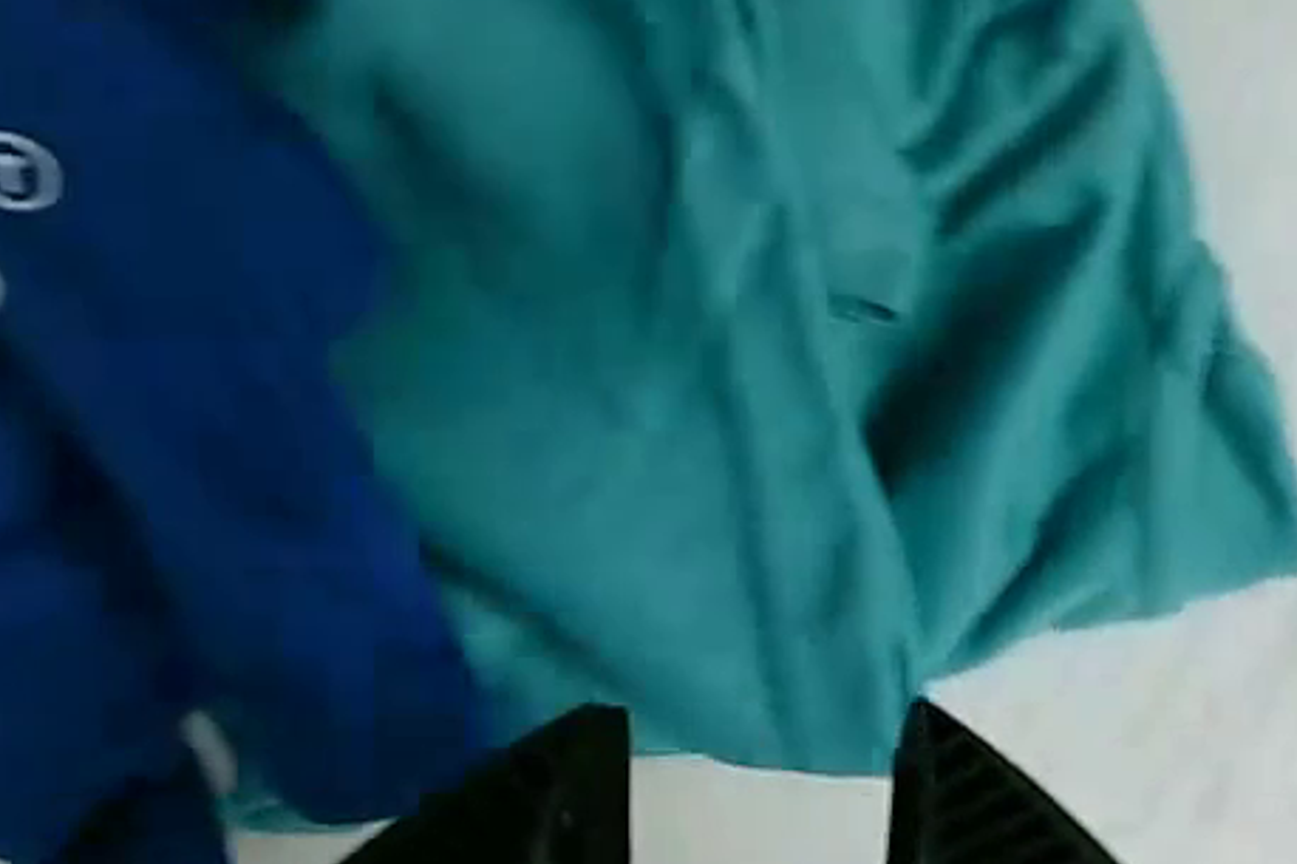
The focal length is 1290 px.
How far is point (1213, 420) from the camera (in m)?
0.206
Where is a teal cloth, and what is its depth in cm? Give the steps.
Position in the image: (808, 366)
Edges: (369, 426), (1180, 136)
Size in pixels = sqrt((1180 - 369)**2 + (426 - 136)**2) = 861 px
True size ~ 13.7 cm
Distance from the camera = focal length * true size / size in pixels = 1290 * 13.7 / 861 = 20.5 cm
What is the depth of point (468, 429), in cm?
21.2
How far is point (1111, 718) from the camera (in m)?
0.219
